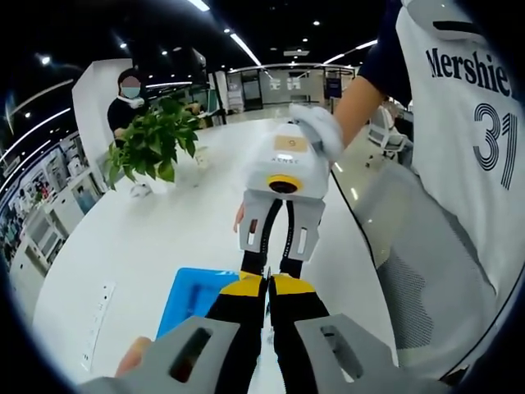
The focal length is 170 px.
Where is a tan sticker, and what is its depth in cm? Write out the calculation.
Position in the image: (292, 144)
Edges: (274, 142), (307, 145)
Size in the image = sqrt((307 - 274)^2 + (145 - 142)^2) = 33 px
Actual size ≈ 2.5 cm
Depth = focal length * actual size / size in the image = 170 * 2.5 / 33 = 12.9 cm
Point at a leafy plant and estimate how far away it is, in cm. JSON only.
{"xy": [153, 135], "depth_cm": 40.8}
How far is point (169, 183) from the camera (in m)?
0.594
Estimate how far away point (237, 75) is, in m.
5.156
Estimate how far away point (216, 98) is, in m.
1.493
